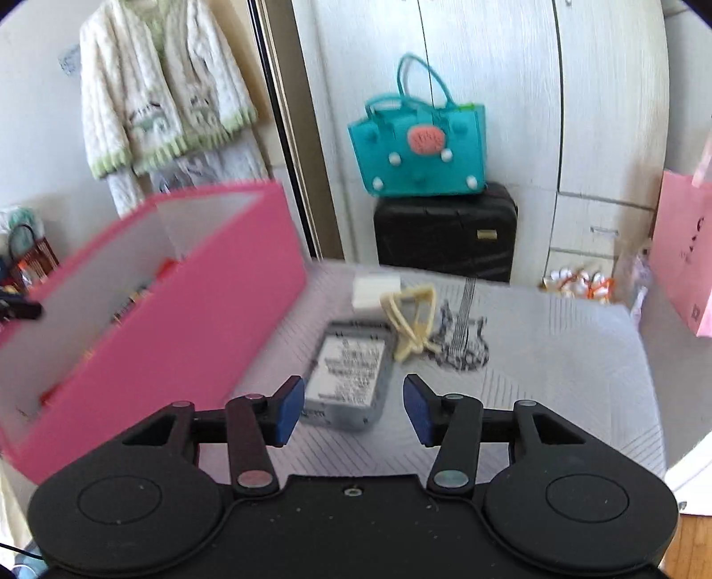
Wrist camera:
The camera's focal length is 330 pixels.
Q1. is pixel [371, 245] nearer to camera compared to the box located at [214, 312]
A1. no

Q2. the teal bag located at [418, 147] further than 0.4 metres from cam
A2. yes

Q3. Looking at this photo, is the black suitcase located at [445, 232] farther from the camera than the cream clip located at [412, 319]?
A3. yes

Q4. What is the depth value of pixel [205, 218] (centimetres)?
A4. Looks like 32.8 centimetres.

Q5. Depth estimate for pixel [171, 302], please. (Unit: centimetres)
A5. 17.9 centimetres or so.

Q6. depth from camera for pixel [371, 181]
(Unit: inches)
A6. About 30.8 inches.

